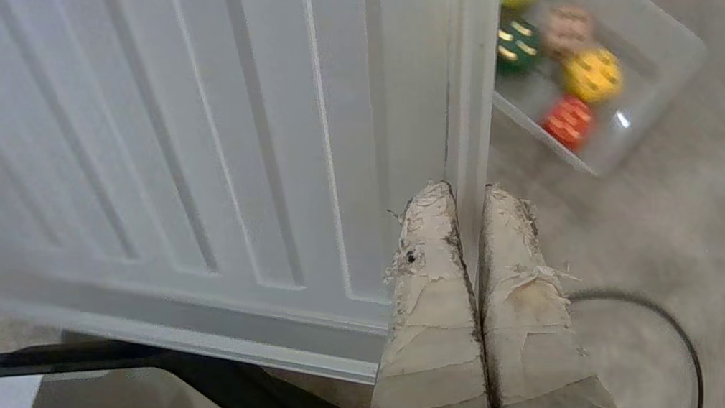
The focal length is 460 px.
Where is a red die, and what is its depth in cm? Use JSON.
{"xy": [570, 120], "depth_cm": 50.6}
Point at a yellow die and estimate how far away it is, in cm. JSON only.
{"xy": [592, 68], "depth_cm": 50.2}
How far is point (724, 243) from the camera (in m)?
0.551
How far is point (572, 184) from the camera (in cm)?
55.9
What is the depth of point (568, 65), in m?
0.513
